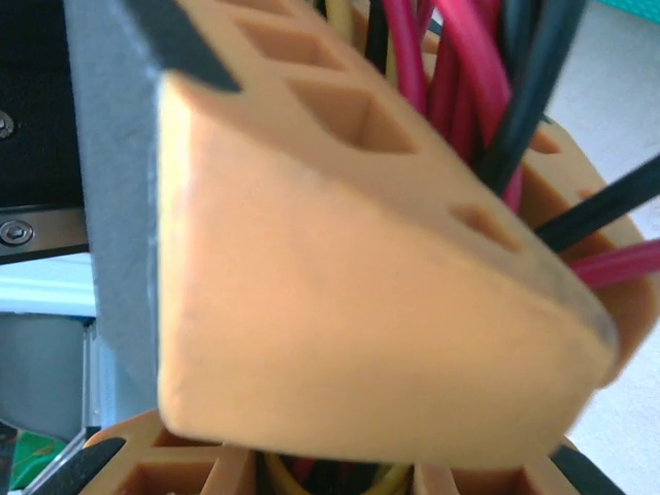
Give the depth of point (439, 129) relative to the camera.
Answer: About 0.060 m
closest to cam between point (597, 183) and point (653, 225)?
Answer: Point (597, 183)
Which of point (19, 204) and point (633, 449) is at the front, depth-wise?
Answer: Point (19, 204)
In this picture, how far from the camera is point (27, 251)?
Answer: About 0.088 m
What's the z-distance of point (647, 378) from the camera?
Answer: About 0.262 m
